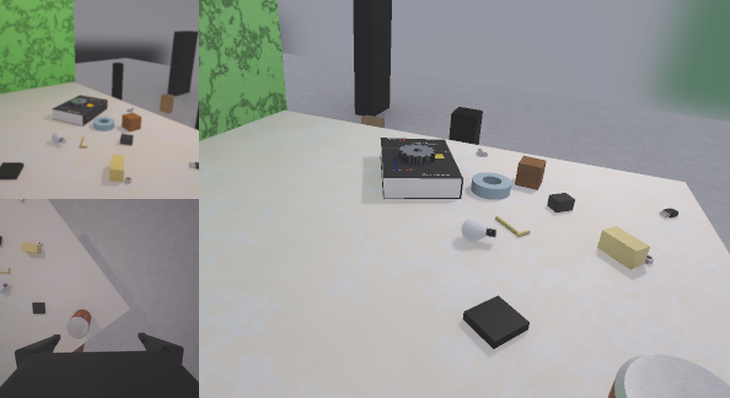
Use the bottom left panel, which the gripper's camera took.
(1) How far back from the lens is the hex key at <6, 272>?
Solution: 427 mm
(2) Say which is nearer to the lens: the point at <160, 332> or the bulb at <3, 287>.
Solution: the bulb at <3, 287>
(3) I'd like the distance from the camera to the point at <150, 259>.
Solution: 1095 mm
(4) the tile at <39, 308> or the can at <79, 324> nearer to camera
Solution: the can
